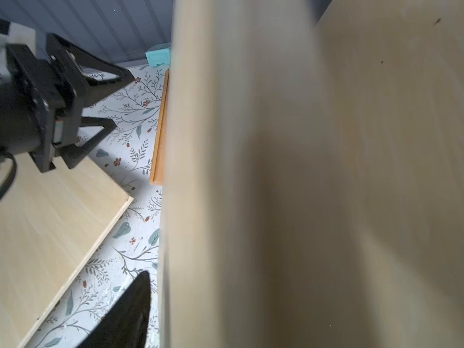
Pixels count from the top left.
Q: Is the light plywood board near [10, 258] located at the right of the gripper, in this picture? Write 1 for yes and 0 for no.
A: 0
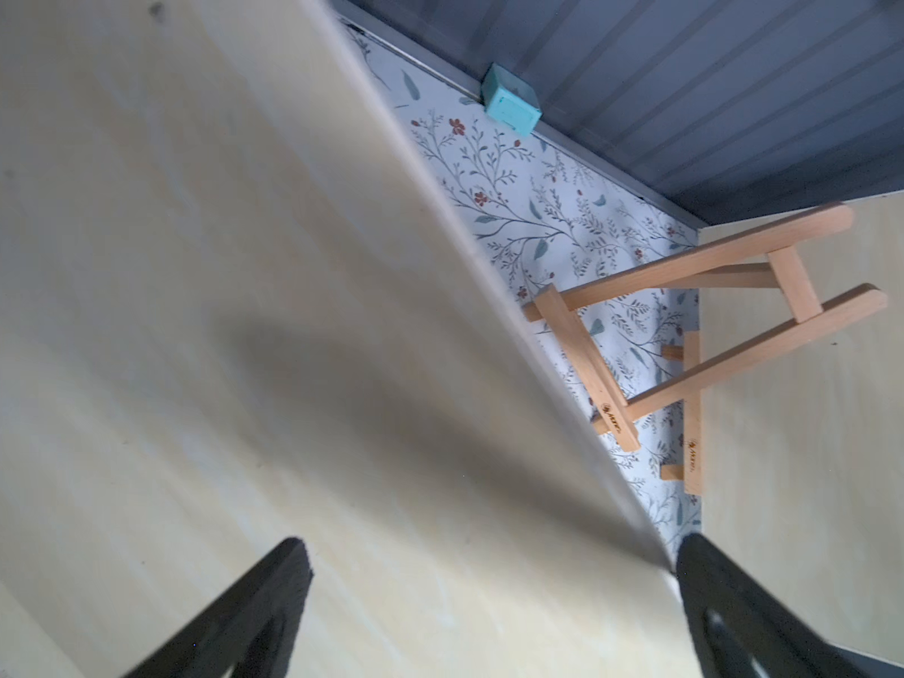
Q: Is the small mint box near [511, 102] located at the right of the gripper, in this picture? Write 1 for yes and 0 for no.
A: 1
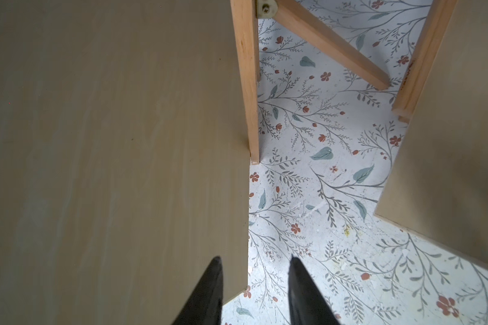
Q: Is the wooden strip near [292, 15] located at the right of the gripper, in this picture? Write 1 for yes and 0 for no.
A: 1
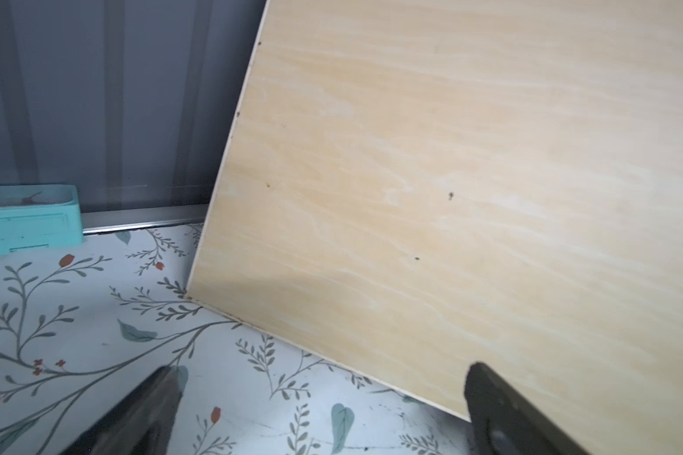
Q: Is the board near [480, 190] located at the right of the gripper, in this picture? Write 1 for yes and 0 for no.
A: 1
